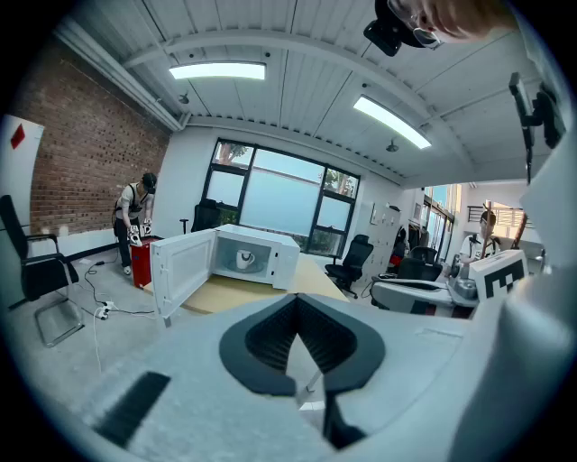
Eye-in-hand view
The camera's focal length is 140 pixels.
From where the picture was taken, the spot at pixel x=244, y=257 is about 0.7 m away.
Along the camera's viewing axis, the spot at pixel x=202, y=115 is 2.0 m out.
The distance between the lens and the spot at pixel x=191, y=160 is 2.3 m.
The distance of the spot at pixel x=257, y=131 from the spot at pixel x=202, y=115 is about 1.2 m.
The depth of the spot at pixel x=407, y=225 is 3.0 m.
